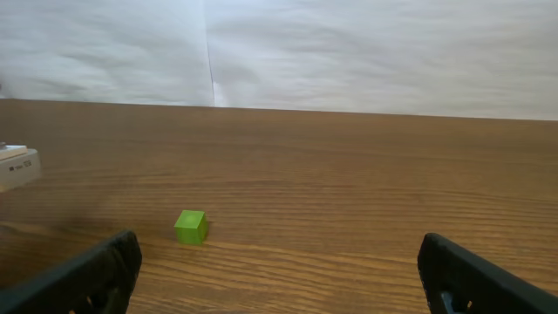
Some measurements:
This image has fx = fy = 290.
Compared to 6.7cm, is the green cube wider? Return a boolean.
false

